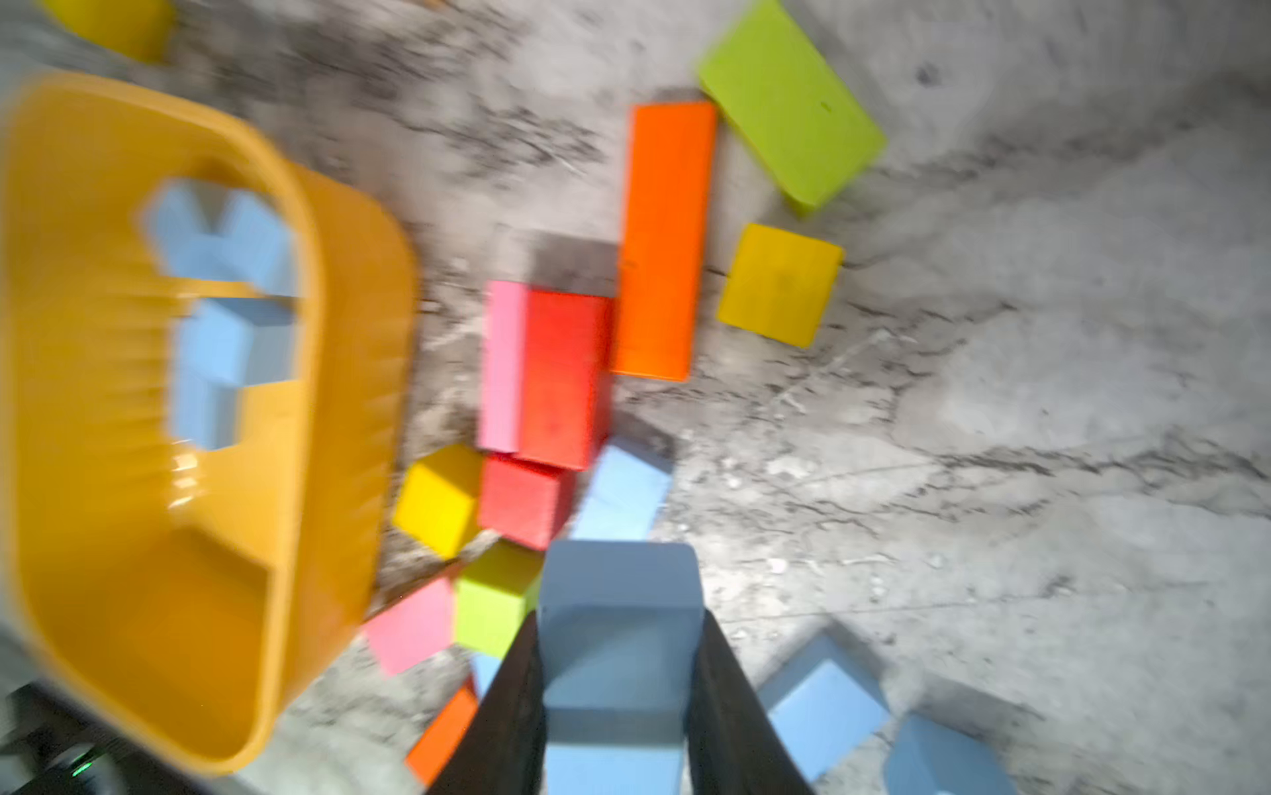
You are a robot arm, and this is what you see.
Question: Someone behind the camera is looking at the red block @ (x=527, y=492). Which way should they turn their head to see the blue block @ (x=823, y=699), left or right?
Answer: right

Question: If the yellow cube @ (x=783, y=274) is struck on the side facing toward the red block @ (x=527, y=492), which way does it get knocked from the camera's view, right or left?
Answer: right

